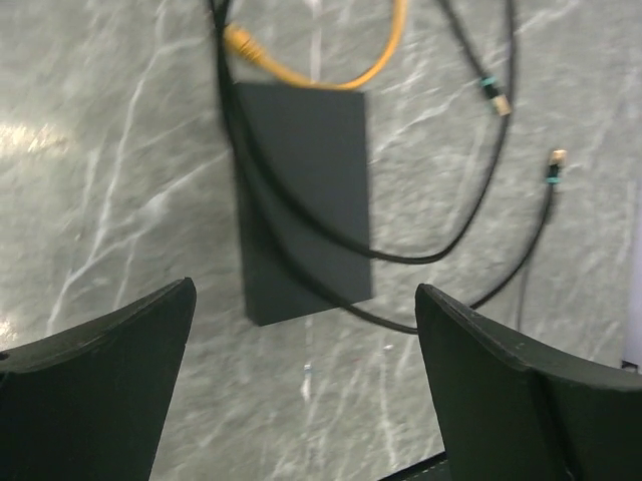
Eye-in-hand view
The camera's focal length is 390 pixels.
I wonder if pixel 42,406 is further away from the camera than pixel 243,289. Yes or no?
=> no
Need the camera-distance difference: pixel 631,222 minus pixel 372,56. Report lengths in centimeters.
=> 28.8
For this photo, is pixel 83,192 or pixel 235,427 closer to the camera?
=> pixel 83,192
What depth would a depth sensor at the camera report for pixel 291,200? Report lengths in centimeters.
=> 26.4
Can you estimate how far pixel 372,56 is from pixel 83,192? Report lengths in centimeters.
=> 23.5
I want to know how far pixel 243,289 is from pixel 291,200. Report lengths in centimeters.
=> 7.3
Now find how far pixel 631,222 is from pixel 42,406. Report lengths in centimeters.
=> 75.8
